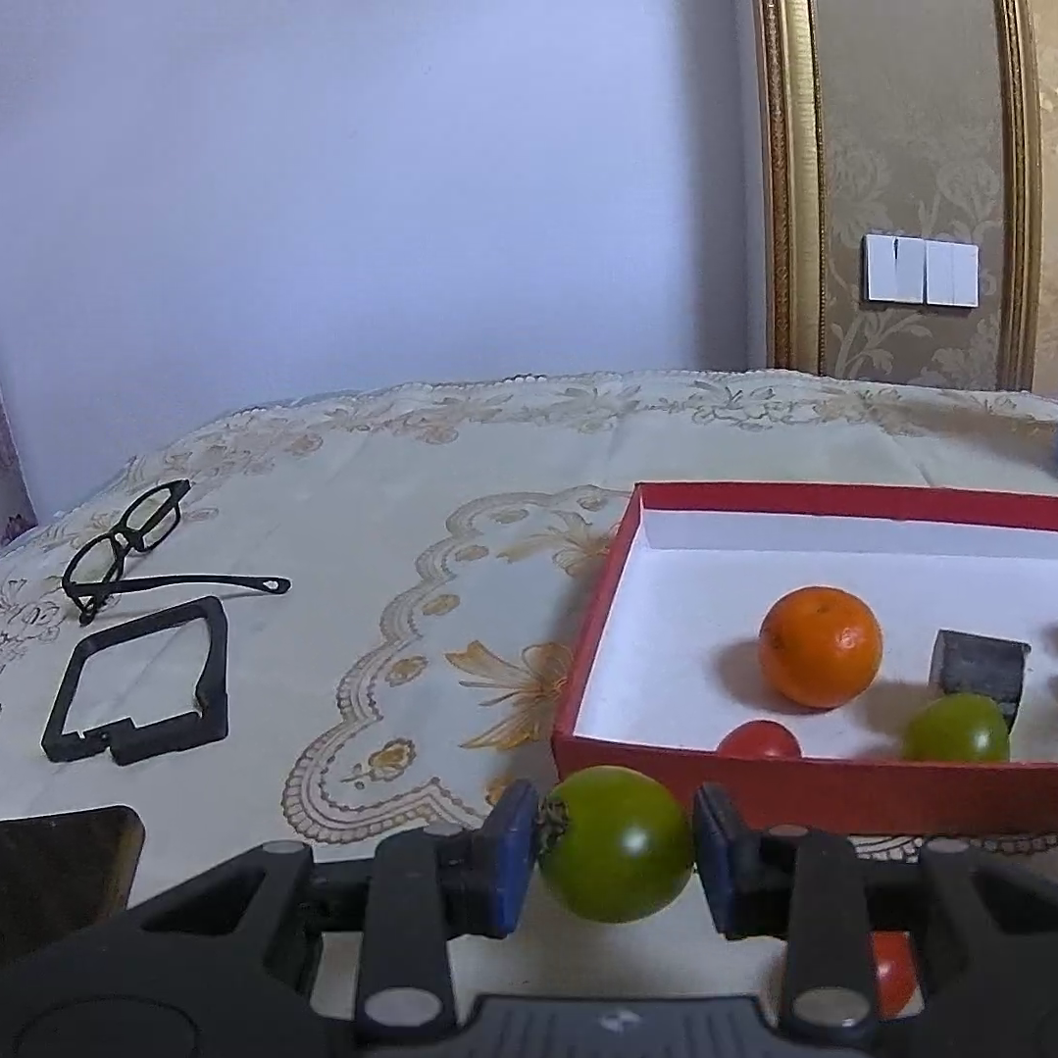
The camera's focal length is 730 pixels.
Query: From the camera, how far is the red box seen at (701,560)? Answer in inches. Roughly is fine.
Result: 14 inches
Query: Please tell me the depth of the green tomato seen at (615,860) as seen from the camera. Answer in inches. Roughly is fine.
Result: 5 inches
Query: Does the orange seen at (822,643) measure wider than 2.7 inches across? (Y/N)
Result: N
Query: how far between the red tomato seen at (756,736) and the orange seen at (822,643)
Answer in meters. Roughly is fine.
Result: 0.05 meters
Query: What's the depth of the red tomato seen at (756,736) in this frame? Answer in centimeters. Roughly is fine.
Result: 21 centimeters
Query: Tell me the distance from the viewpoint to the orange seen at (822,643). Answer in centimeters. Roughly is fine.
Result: 24 centimeters
